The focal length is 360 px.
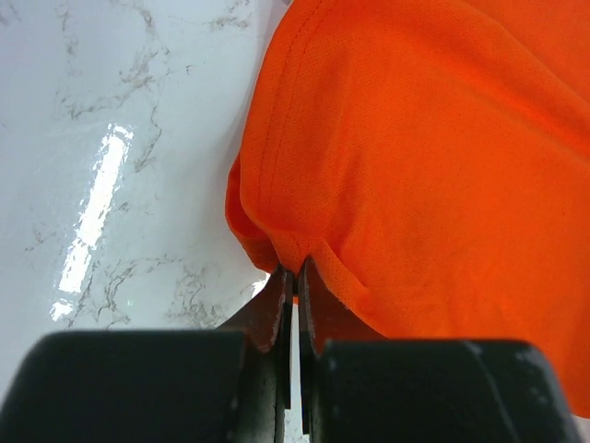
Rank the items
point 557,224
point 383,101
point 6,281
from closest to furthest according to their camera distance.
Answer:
point 6,281 < point 383,101 < point 557,224

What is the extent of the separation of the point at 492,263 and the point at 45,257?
234 mm

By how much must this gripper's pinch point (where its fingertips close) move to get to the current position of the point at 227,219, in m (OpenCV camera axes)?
(-0.032, -0.020, 0.019)

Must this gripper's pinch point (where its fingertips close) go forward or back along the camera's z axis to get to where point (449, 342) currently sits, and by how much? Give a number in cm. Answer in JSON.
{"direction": "back", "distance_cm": 11.6}

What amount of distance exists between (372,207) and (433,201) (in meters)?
0.039

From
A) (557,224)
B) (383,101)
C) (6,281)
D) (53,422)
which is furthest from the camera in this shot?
(557,224)

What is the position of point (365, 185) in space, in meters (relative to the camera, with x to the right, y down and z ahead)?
(0.033, -0.018, 0.180)

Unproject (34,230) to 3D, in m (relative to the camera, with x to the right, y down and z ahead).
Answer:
(-0.110, 0.003, 0.148)

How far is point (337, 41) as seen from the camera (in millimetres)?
168

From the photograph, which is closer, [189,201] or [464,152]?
[189,201]

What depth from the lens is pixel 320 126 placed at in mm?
170

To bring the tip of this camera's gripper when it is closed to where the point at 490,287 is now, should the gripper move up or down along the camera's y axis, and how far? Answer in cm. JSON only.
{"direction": "down", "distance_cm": 2.1}

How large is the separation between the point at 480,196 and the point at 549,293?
9.0cm

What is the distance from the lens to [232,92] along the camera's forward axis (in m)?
0.164

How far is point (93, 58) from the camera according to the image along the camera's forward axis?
0.145 metres

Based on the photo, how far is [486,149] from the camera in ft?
0.662

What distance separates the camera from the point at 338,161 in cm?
17.4

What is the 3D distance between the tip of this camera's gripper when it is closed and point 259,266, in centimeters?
2.8

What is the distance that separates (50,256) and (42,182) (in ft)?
0.102

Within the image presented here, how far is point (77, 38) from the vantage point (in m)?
0.142

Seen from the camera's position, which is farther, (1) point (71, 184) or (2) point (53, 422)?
(1) point (71, 184)

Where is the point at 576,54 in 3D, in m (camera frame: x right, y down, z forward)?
(0.165, -0.100, 0.213)

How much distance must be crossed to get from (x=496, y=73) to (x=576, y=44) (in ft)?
0.229

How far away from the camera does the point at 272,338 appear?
2.81 inches

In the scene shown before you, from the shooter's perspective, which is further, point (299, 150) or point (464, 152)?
point (464, 152)

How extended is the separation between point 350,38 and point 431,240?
0.113m

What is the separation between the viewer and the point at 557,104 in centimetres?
20.1
